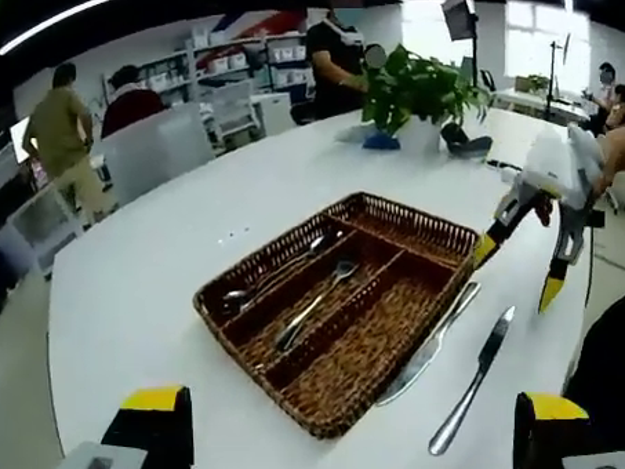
Q: Please report the distance between the lens and point (305, 184). In inches, please.
A: Roughly 28.3in.
Q: Is point (195, 362) more than 7in from where the picture was taken?
A: Yes.
Q: If I'm looking through this camera, how far away is point (312, 464)? In inches, please.
A: Roughly 8.3in.
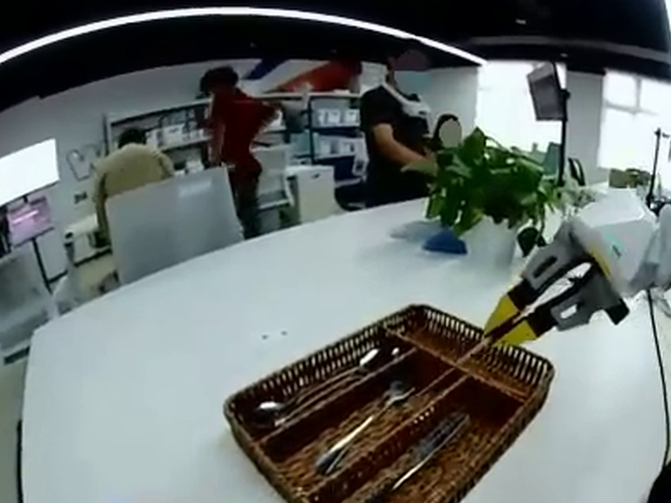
Q: Please report the distance between the lens and point (466, 229). In inches, please.
A: Roughly 33.4in.
Q: Is point (488, 156) more than 19in from where the picture was taken?
A: Yes.
Q: If I'm looking through this camera, how far away is point (218, 493)? In inches, please.
A: Roughly 12.2in.
